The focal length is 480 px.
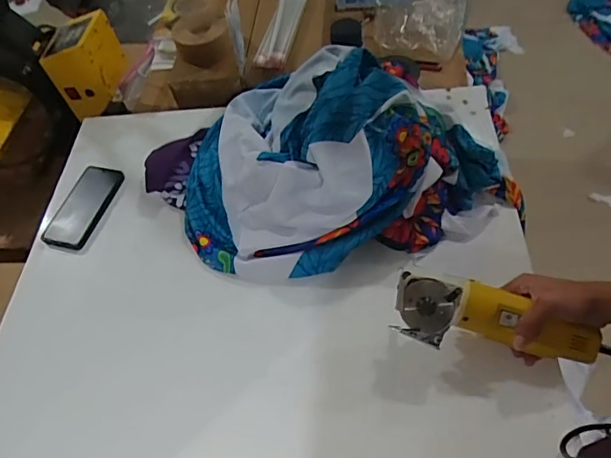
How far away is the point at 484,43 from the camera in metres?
1.871

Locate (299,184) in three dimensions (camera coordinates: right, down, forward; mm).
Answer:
(-9, -63, 671)

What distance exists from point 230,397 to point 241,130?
38.9 cm

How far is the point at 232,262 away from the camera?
725 mm

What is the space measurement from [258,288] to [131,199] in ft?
1.015

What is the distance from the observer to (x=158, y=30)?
1.271m

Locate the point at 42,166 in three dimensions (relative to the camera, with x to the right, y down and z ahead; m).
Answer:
(-0.613, -0.146, 1.111)

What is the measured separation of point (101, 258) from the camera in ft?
2.560

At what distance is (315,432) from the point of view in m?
0.612

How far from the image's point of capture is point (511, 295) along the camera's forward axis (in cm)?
58.3

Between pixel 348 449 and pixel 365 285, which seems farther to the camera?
pixel 365 285

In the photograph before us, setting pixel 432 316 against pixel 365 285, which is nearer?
pixel 432 316

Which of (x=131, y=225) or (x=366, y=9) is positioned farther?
(x=366, y=9)

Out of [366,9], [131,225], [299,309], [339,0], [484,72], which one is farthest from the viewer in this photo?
[484,72]

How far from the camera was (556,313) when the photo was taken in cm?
54.6

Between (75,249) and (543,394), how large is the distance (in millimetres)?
726

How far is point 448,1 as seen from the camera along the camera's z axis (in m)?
1.052

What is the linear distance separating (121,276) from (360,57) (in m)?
0.488

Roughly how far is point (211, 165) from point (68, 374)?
373 mm

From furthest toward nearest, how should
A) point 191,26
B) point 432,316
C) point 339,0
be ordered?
point 339,0 → point 191,26 → point 432,316

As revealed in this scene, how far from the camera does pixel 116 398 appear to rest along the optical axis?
2.128 feet

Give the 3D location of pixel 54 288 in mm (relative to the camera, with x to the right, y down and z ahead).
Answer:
(-393, 93, 748)

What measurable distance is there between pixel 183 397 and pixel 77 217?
0.391 m
